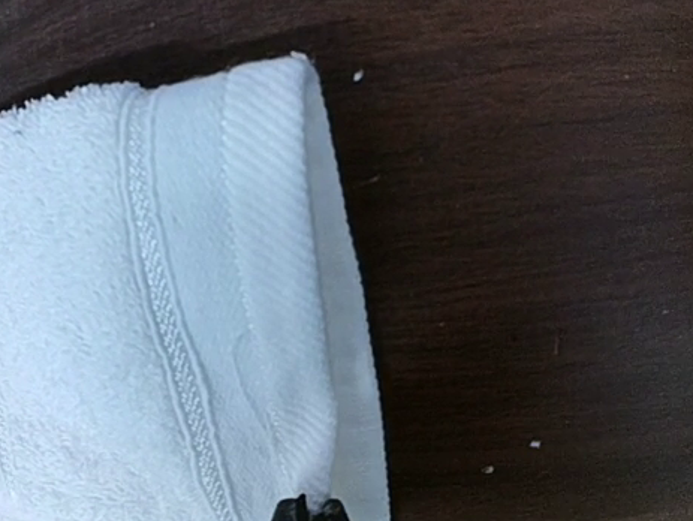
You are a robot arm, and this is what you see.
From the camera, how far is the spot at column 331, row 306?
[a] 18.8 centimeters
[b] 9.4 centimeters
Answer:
b
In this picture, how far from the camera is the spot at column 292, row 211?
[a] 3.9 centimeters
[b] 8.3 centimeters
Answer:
b
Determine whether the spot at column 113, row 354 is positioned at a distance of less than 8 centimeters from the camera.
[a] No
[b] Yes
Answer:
a
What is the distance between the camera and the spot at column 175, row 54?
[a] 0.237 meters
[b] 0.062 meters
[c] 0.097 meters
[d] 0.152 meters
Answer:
c
